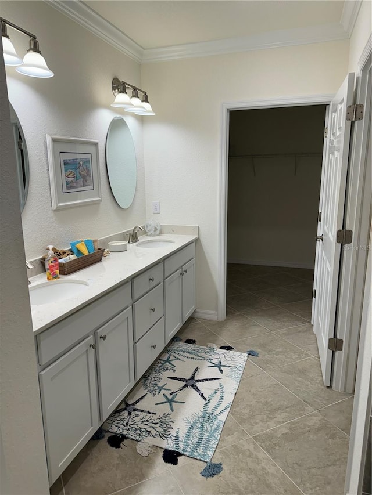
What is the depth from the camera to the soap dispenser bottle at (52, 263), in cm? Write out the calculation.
Edges: (51, 245), (52, 280)
Physical size parallel to the image plane ≈ 20.7 cm
Size in the image = √((52 - 51)² + (280 - 245)²) = 35 px
Focal length ≈ 350 px
Distance = focal length · physical size / size in the image = 350 · 20.7 / 35 = 207.0 cm
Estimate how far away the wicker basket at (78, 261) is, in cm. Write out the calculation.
Edges: (59, 269), (103, 255)
Physical size parallel to the image plane ≈ 29.8 cm
Size in the image = √((103 - 59)² + (269 - 255)²) = 46 px
Distance = focal length · physical size / size in the image = 350 · 29.8 / 46 = 226.7 cm
